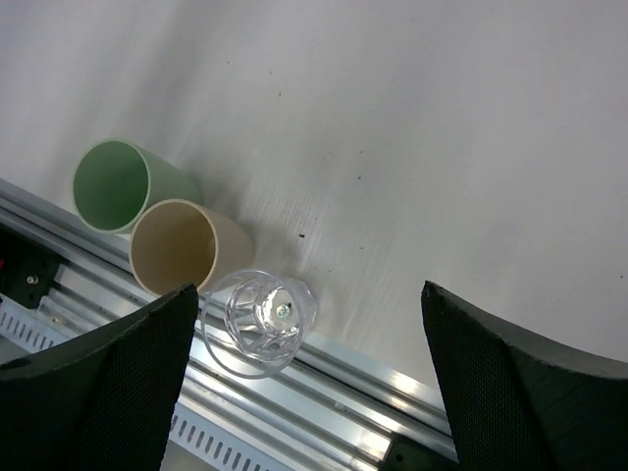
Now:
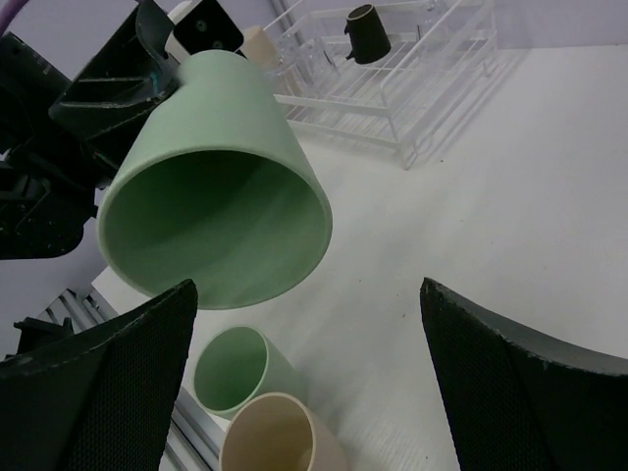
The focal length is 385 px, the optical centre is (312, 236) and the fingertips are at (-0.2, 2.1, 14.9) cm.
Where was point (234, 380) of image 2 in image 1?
[118, 195]
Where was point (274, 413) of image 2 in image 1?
[172, 217]
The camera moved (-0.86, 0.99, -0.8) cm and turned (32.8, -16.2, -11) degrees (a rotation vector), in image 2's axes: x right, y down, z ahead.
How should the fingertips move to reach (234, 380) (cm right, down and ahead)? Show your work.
Same point in image 1: (118, 195)
Lens distortion: small, but the point shifts too little to triangulate reliably
Depth ≈ 37.2 cm
Right of the camera = (x - centre x) · depth / focal length = (234 - 312) · 37.2 / 385 = -7.5 cm
Down from the camera = (y - centre y) · depth / focal length = (380 - 236) · 37.2 / 385 = 13.9 cm
Offset = (right, down, depth) - fingertips = (-7.5, 13.9, 37.2) - (-0.2, 2.1, 14.9) = (-7.3, 11.8, 22.3) cm
Between the fingers? no
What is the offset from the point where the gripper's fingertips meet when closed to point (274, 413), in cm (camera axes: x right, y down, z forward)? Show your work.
Same point in image 1: (172, 217)
Lens distortion: small, but the point shifts too little to triangulate reliably
Depth ≈ 30.9 cm
Right of the camera = (x - centre x) · depth / focal length = (274 - 312) · 30.9 / 385 = -3.0 cm
Down from the camera = (y - centre y) · depth / focal length = (413 - 236) · 30.9 / 385 = 14.2 cm
Offset = (right, down, depth) - fingertips = (-3.0, 14.2, 30.9) - (-0.2, 2.1, 14.9) = (-2.8, 12.1, 16.0) cm
Between the fingers? no
